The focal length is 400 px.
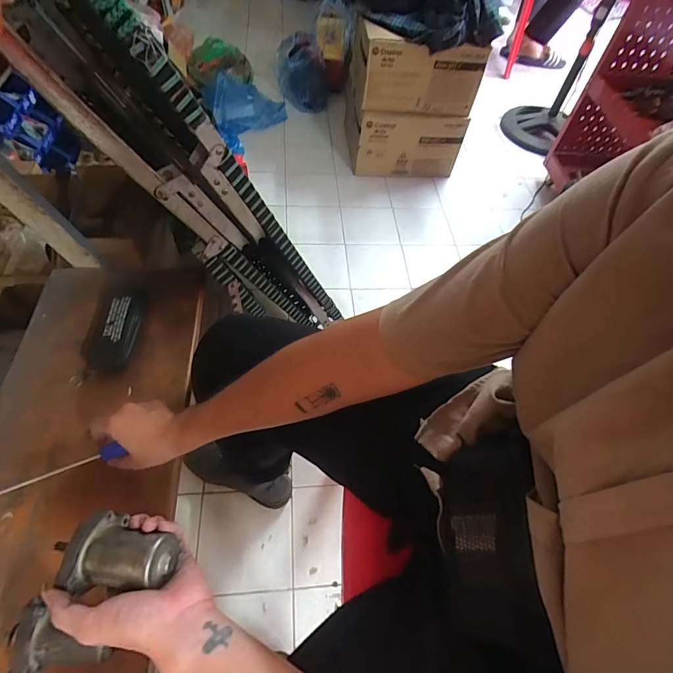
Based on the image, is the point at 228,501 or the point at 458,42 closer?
the point at 228,501

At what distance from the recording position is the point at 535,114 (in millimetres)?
1686

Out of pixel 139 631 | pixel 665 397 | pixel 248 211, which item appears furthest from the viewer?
pixel 248 211

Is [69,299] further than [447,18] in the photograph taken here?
No

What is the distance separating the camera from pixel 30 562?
1.538 feet

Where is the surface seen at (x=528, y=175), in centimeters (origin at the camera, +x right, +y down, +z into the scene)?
(74.5, -62.5, 155.6)

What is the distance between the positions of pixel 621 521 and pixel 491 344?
0.469 feet

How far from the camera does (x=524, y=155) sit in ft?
5.14

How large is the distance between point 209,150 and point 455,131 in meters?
1.17

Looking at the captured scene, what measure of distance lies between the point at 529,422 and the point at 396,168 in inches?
54.19

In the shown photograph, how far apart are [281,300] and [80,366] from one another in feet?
1.29

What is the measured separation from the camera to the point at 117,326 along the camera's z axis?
0.63 m

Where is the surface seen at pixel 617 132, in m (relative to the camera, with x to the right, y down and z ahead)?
(0.974, -0.708, 1.392)

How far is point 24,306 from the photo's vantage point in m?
1.00

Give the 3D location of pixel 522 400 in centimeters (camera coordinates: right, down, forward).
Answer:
(15.9, 5.5, 34.3)

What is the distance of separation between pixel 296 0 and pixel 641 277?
9.189 feet

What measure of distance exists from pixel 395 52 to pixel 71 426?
126.3cm

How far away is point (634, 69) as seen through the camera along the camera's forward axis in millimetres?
1208

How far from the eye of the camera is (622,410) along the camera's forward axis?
24.5 cm

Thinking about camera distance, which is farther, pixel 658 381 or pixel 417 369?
pixel 417 369

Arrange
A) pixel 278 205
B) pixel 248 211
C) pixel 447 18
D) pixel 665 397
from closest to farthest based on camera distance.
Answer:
pixel 665 397
pixel 248 211
pixel 447 18
pixel 278 205

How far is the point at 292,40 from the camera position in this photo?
1617 mm

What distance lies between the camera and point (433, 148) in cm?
145.6
